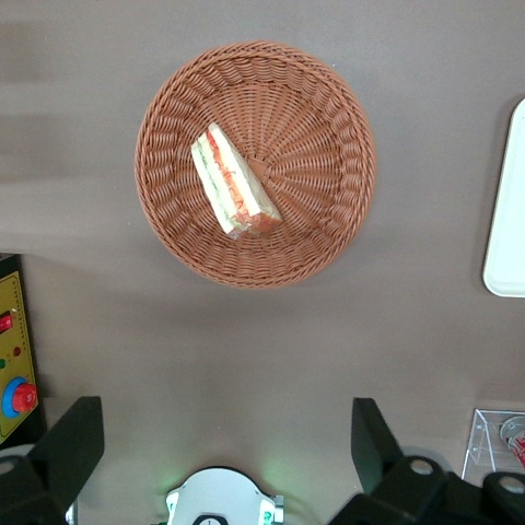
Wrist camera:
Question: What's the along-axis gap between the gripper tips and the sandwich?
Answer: approx. 0.331 meters

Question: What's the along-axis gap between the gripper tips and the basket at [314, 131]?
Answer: approx. 0.404 meters

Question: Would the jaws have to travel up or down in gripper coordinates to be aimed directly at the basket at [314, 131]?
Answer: up

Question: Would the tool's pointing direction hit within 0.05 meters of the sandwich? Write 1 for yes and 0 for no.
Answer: 0

